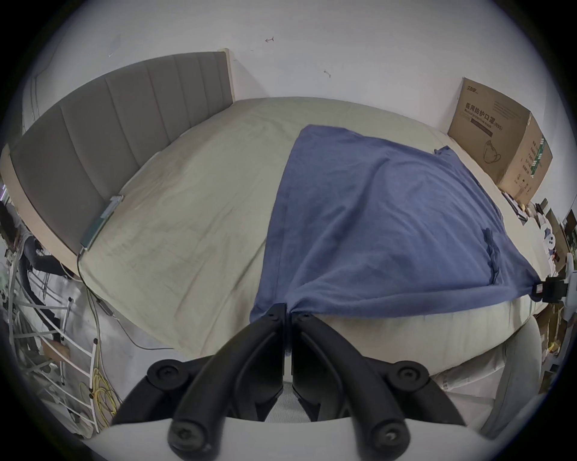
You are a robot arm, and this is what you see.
**Question:** From the camera's point of view, is the spot at [146, 218] or the spot at [152, 281] farther away?
**Answer:** The spot at [146, 218].

**Question:** Work out how far the spot at [380, 178] is from the camera's viewpoint.
**Answer:** 29.0 centimetres.

**Question:** At what distance from the camera does the spot at [319, 98] appear?
**Answer:** 79.0 centimetres.

**Question:** Depth reading at the spot at [205, 336]?
**Answer:** 14.0 centimetres.

**Question:** What's the distance to the spot at [257, 246] from the camera position?
**Answer:** 20.7 centimetres.

**Question:** what's the real distance the spot at [205, 336] to the spot at [319, 98]
**Answer:** 112.5 centimetres.

